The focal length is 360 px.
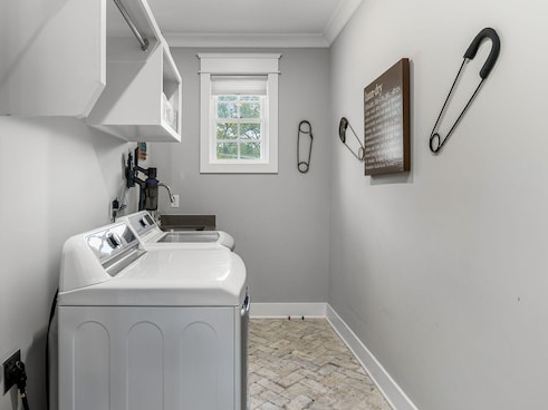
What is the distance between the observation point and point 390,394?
210 cm

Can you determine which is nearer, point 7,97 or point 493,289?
point 7,97

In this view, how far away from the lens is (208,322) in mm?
1190

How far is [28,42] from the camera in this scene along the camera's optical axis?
100 cm

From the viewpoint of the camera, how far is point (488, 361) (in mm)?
1345

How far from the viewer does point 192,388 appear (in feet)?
3.87

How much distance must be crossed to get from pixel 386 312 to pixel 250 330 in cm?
131

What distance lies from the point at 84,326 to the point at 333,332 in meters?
2.35

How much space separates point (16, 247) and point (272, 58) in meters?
2.73

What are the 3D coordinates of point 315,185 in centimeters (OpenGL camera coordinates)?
(38, 19, -339)

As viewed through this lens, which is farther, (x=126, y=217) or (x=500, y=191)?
(x=126, y=217)

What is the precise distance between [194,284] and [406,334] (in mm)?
1259

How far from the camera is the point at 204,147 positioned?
3.25m

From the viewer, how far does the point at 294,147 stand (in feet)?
11.0

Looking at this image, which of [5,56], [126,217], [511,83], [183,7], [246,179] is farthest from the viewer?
[246,179]

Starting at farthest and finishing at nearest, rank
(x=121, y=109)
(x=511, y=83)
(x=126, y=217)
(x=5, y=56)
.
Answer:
1. (x=126, y=217)
2. (x=121, y=109)
3. (x=511, y=83)
4. (x=5, y=56)

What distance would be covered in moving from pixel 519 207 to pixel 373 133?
119 cm

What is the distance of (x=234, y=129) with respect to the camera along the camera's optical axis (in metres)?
3.37

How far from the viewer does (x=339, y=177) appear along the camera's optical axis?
10.1 ft

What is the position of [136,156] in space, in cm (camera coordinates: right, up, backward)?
(-104, 37, -261)

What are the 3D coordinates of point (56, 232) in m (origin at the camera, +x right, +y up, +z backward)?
(-0.90, -0.11, -1.41)

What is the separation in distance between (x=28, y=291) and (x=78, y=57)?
2.74ft

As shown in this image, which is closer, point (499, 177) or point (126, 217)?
point (499, 177)
